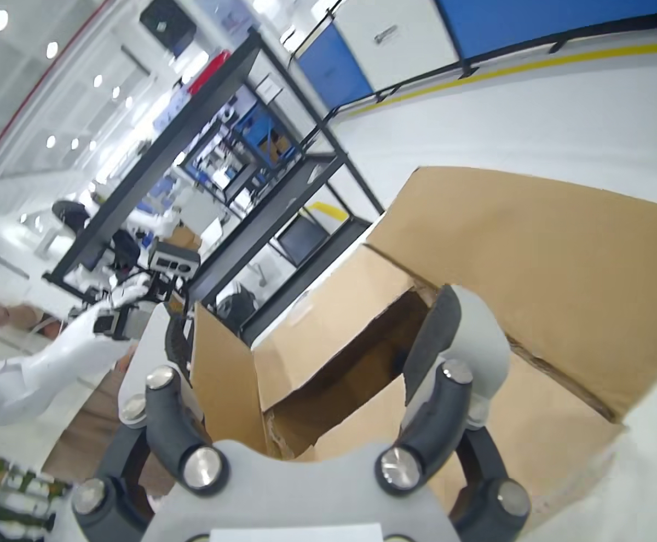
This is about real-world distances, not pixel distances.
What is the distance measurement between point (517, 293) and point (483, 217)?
8.3 cm

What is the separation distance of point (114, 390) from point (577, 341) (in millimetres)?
992

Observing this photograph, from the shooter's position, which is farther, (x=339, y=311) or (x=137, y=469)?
(x=339, y=311)

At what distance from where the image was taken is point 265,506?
4.9 cm

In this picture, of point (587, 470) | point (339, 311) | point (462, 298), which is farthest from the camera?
point (339, 311)

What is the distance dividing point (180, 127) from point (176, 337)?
63.0cm

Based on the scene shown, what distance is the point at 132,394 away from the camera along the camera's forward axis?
0.073 metres

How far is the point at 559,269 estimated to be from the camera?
0.183 meters

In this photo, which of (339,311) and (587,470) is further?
(339,311)

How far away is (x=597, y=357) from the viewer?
0.148m

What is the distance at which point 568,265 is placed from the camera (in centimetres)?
17.9

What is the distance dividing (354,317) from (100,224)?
61.4cm

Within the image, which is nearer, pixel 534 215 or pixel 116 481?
pixel 116 481

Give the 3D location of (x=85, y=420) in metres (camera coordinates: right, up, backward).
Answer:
(-0.651, -0.403, -0.630)

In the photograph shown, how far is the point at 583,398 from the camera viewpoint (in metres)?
0.145

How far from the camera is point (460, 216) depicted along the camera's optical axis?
270 millimetres

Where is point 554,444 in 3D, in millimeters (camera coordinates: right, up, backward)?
(128, -98, -143)

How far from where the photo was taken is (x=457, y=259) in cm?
25.1

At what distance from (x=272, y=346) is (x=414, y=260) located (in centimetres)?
21.9

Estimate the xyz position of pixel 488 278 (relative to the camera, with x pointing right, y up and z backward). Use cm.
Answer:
(13.1, -0.8, -22.0)

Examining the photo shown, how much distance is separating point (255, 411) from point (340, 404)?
0.138 meters

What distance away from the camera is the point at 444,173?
0.318 meters

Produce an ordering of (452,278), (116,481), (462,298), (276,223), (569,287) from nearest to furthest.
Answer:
(116,481), (462,298), (569,287), (452,278), (276,223)
